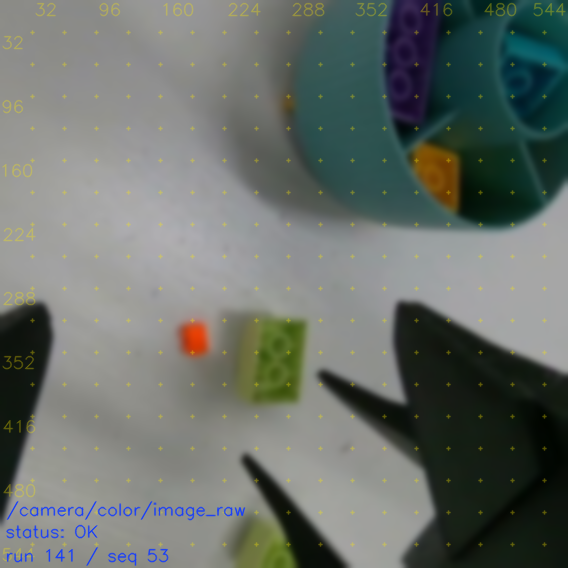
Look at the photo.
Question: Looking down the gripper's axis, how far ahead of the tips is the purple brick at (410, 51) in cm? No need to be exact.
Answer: 17

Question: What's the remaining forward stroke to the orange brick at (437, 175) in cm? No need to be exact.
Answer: 14

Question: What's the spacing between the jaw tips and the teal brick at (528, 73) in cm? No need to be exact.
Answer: 22

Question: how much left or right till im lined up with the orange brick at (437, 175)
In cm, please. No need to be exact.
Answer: right 11

